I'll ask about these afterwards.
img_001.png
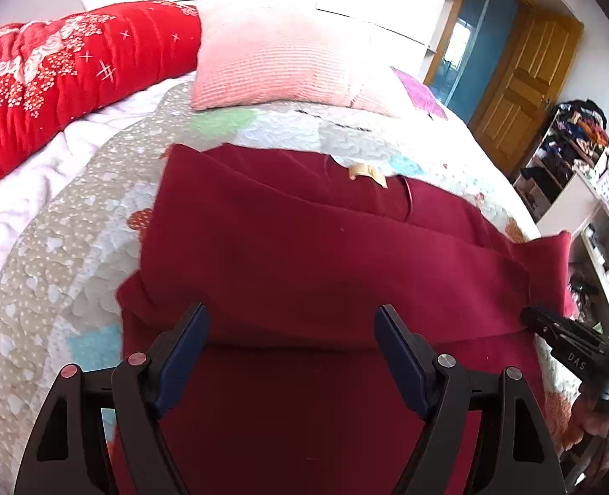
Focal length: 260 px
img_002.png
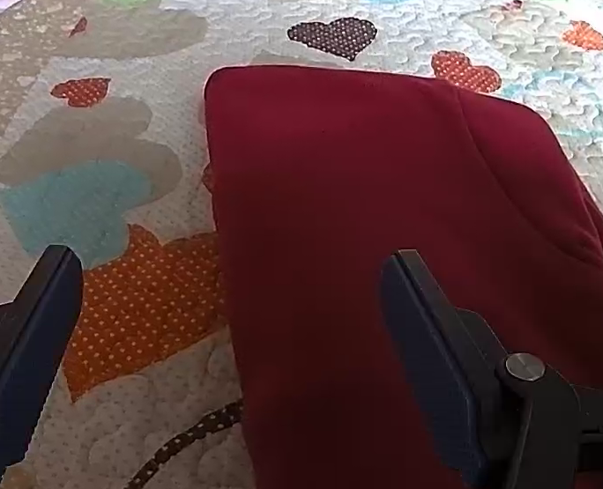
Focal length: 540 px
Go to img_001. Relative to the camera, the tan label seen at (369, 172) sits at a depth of 11.1 inches.
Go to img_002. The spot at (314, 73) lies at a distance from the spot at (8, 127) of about 8.6 inches.
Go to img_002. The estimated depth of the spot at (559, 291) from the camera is 7.8 inches.
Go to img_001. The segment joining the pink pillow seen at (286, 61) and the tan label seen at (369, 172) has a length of 8.3 inches.
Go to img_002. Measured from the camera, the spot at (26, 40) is 16.4 inches away.
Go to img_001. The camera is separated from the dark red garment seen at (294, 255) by 6.8 inches.
